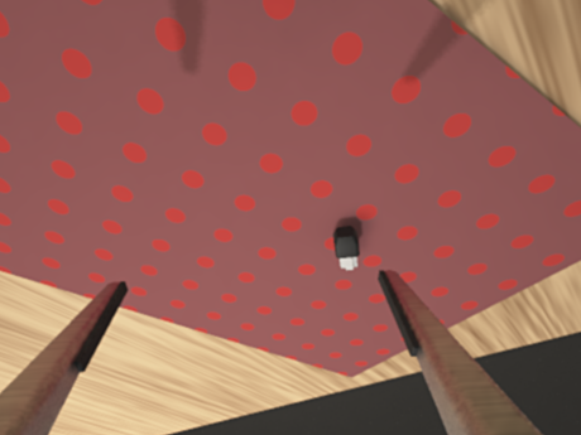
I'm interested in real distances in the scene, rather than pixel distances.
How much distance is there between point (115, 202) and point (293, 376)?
0.304 m

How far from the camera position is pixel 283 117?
166 millimetres

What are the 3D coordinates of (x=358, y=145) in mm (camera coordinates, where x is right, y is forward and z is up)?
(37, 176, 40)

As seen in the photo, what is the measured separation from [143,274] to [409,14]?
0.821ft

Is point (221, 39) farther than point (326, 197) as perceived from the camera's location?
No

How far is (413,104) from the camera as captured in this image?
0.160 metres

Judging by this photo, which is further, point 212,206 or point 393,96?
point 212,206

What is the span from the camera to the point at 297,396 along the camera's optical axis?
1.448 ft

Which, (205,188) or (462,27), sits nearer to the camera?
(462,27)

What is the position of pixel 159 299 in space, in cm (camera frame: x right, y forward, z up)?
(-11.8, 28.4, -7.4)

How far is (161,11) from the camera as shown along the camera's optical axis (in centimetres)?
13.4

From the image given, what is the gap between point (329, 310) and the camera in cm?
28.9

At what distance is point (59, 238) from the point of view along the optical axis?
0.765 feet

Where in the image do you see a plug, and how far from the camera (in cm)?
[346, 246], 20.9 cm

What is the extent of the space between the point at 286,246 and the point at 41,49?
0.573 feet

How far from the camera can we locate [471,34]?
0.462ft

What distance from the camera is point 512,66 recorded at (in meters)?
0.149

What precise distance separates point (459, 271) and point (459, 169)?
3.85 inches
